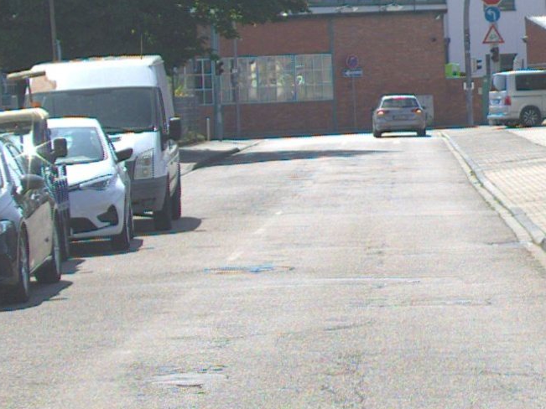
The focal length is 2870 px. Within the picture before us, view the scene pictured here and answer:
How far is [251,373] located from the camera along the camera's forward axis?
16.5m

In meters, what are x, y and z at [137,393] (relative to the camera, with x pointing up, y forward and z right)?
(-1.00, 15.46, -0.72)

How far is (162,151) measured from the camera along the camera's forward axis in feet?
122

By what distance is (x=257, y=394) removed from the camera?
15179 millimetres

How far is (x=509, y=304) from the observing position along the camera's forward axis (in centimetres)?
2127

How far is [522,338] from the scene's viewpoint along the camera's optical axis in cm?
1853

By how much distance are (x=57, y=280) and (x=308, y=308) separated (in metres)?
4.13

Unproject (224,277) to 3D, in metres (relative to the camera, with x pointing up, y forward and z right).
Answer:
(-0.64, 25.35, -0.42)

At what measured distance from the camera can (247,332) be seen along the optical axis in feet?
62.8

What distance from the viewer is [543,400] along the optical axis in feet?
48.6

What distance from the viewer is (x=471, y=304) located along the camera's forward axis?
2131 cm

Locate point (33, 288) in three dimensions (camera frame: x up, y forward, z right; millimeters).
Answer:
(-711, 24566, -2025)

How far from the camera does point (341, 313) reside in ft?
67.7
